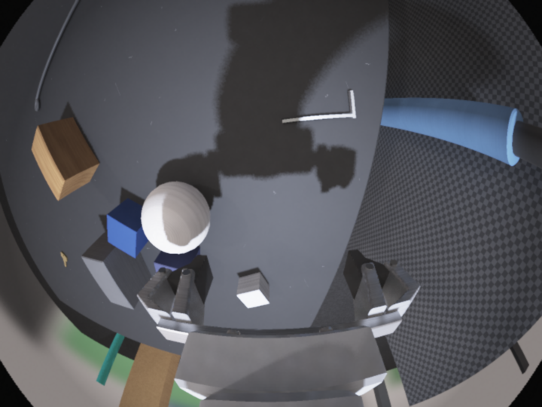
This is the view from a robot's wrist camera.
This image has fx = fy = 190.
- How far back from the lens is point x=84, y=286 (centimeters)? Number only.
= 25.2
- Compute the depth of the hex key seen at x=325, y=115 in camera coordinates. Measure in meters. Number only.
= 0.132
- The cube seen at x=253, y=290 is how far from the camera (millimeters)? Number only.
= 183
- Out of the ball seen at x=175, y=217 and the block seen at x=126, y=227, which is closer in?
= ball
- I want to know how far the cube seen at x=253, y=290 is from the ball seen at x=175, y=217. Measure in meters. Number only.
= 0.112
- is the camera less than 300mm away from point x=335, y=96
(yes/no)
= Yes.
